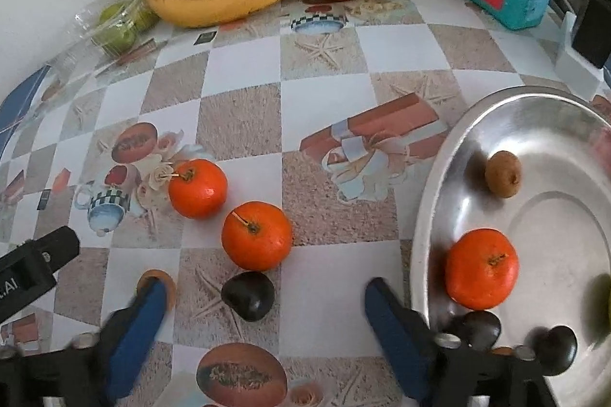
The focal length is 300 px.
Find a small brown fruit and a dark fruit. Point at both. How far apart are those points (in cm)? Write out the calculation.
Small brown fruit: pixel (504, 168), depth ~ 11.9 cm
Dark fruit: pixel (249, 293), depth ~ 14.1 cm
Gap across the image ~ 15.1 cm
Depth gap = 14.1 - 11.9 = 2.2 cm
Straight-line distance = sqrt(gap across the image**2 + depth gap**2) = sqrt(15.1**2 + 2.2**2) = 15.3 cm
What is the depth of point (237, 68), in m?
0.228
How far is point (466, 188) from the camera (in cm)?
13.6
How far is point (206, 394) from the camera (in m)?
0.142
